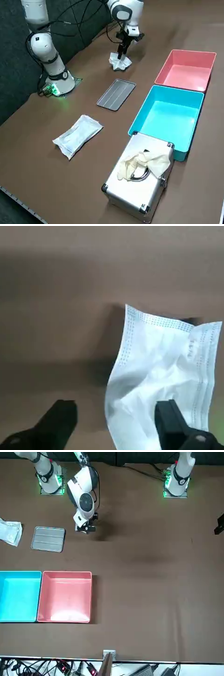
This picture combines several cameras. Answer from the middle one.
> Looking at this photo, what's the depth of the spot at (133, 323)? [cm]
around 15.9 centimetres
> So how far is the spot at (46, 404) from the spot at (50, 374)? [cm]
around 4.4 centimetres
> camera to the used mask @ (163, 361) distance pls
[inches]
around 7.1 inches
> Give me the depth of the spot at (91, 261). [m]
around 0.159 metres
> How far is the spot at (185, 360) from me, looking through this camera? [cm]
around 18.1 centimetres
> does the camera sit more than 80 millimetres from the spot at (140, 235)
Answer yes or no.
yes
